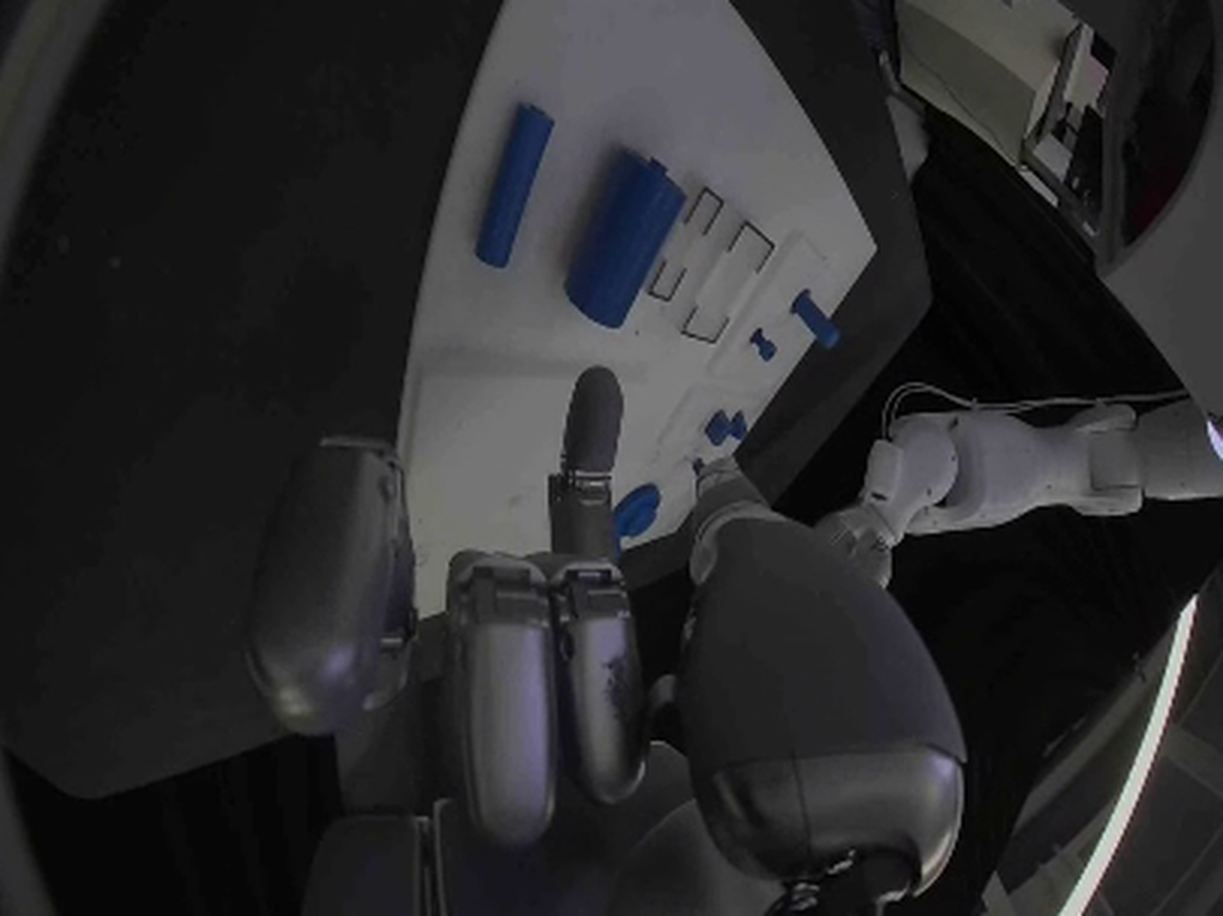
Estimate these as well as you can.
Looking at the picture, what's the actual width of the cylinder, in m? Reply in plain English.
Somewhere near 0.03m.
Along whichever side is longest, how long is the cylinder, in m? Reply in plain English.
About 0.06m, I think.
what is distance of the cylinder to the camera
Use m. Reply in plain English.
It's roughly 0.15m from the lens.
